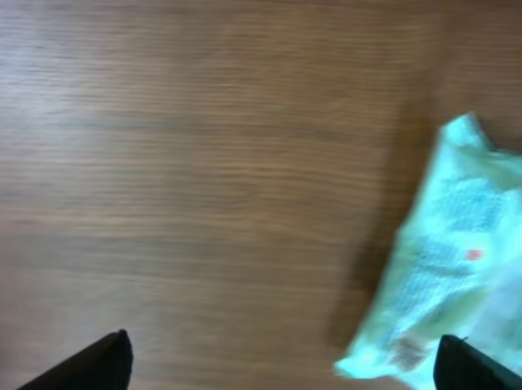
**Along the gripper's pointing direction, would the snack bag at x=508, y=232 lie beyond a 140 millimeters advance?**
No.

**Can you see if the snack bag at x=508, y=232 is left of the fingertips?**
No.

